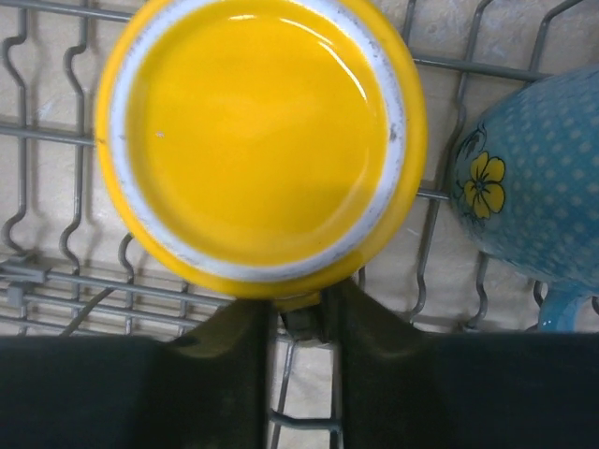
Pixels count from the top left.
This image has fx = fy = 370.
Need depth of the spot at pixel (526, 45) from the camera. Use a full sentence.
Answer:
The picture puts the spot at pixel (526, 45) at a depth of 159 millimeters.
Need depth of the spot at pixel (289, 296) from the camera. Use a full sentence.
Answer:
The picture puts the spot at pixel (289, 296) at a depth of 99 millimeters.
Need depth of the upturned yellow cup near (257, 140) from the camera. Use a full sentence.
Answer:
The picture puts the upturned yellow cup near (257, 140) at a depth of 93 millimeters.
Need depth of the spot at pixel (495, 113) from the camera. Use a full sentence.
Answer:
The picture puts the spot at pixel (495, 113) at a depth of 139 millimeters.
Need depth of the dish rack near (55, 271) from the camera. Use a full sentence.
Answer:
The picture puts the dish rack near (55, 271) at a depth of 191 millimeters.
